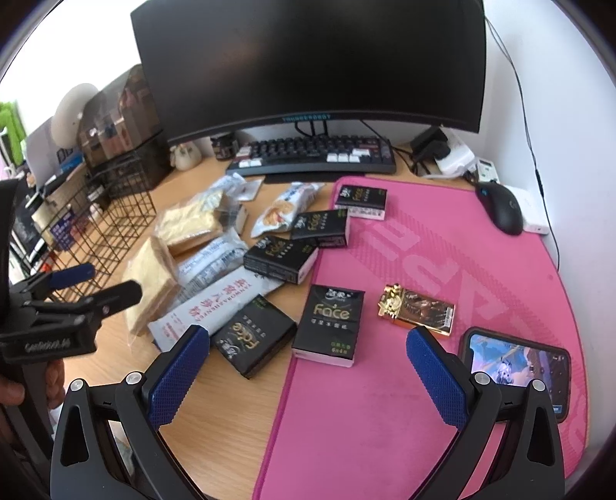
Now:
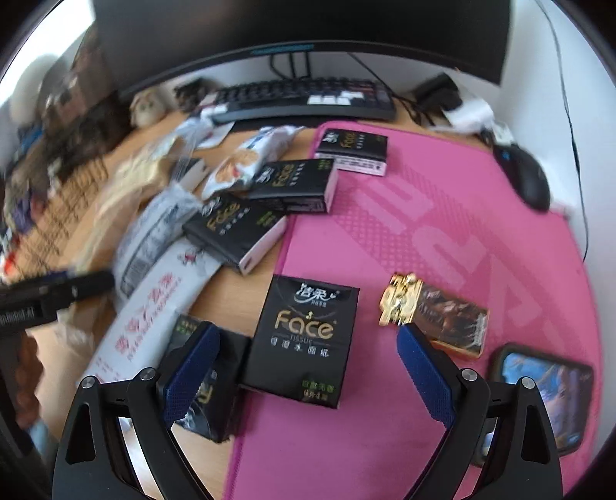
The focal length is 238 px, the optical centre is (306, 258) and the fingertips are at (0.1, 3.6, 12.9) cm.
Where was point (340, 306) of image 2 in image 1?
[353, 301]
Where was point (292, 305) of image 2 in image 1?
[324, 300]
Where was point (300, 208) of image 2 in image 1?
[328, 244]
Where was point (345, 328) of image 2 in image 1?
[356, 313]
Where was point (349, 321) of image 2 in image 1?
[358, 309]
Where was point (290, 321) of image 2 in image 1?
[323, 309]
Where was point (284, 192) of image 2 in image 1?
[317, 233]
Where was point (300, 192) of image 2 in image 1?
[329, 233]
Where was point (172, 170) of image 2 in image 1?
[226, 220]
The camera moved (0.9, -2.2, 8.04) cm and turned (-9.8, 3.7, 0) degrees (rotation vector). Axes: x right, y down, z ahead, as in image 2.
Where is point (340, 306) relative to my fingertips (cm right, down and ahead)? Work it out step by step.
Match in image 1: (353, 301)
Lens distortion: small
With the camera's turn undone = (353, 301) rotated by (9.8, -3.7, 0) degrees = (337, 260)
Disparity in y = 260 - 306 = -46 px
Pixels from centre = 260 - 258 = 2 px
Depth = (focal length * move down - pixels from centre * move ahead) / disparity = (238 * (-2.2) - 2 * 8.04) / (-46) = (-523.6 - 16.08) / (-46) = -539.68 / (-46) = 11.7 cm
Right of the camera = (x - centre x) * depth / focal length = (340 - 306) * 11.7 / 238 = 1.7 cm
Down from the camera = (y - centre y) * depth / focal length = (306 - 258) * 11.7 / 238 = 2.4 cm
From the fingertips = (right, down, depth) - fingertips = (1.7, 2.4, 11.7) - (0.1, 3.6, 12.9) = (1.6, -1.2, -1.2) cm
Would closing now pinch that exact spot? maybe
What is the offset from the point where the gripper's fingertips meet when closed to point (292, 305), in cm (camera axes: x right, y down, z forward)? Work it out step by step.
Match in image 1: (324, 300)
Lens distortion: small
With the camera's turn undone = (324, 300) rotated by (9.8, -3.7, 0) degrees = (308, 259)
Disparity in y = 259 - 305 = -46 px
Pixels from centre = 259 - 258 = 1 px
Depth = (focal length * move down - pixels from centre * move ahead) / disparity = (238 * (-2.2) - 1 * 8.04) / (-46) = (-523.6 - 8.04) / (-46) = -531.64 / (-46) = 11.6 cm
Right of the camera = (x - centre x) * depth / focal length = (292 - 306) * 11.6 / 238 = -0.7 cm
Down from the camera = (y - centre y) * depth / focal length = (305 - 258) * 11.6 / 238 = 2.3 cm
From the fingertips = (right, down, depth) - fingertips = (-0.7, 2.3, 11.6) - (0.1, 3.6, 12.9) = (-0.8, -1.3, -1.3) cm
Would closing now pinch that exact spot? maybe
